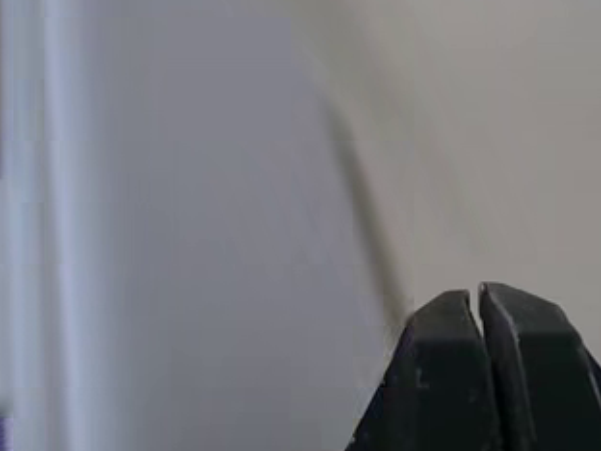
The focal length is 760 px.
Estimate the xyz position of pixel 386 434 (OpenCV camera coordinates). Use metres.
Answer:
(0.008, 0.019, 0.068)

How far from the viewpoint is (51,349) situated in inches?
4.25

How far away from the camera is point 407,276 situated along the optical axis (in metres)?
0.187

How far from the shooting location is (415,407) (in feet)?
0.222

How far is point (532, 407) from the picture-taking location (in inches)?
2.56

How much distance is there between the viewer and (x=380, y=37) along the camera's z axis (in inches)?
9.30

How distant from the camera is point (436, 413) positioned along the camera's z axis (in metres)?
0.067

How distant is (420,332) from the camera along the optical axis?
7.7 centimetres

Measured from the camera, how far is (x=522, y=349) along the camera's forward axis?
71 mm

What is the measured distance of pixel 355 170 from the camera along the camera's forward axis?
20.9 cm
